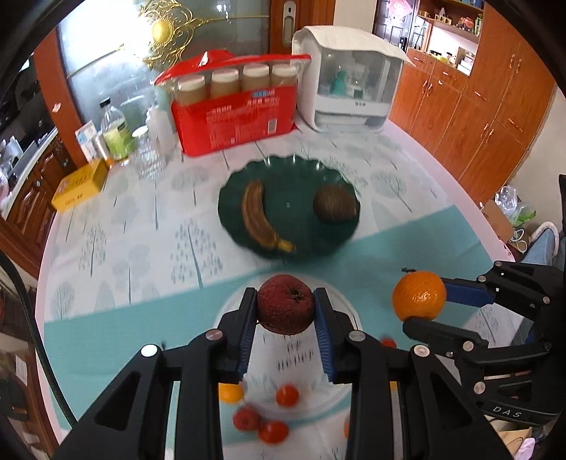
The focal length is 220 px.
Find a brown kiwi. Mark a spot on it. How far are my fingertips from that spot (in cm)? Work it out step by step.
Where the fingertips would meet: pixel (281, 296), depth ≈ 13.1 cm
Brown kiwi: pixel (335, 205), depth ≈ 31.7 cm
Forward = object depth - fingertip depth = 31.7 - 13.1 = 18.6 cm
Right of the fingertips ≈ 8.0 cm
Down from the fingertips ≈ -8.6 cm
Total distance = √(forward² + right² + down²) = √(18.6² + 8.0² + (-8.6)²) = 22.0 cm
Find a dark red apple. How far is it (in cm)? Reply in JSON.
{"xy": [286, 300], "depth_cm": 10.1}
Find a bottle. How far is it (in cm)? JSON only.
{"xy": [116, 136], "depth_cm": 38.2}
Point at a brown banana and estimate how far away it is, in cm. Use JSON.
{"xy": [256, 222], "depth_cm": 31.3}
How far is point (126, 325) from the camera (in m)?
0.248
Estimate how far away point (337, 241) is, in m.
0.317
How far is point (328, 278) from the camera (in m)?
0.308
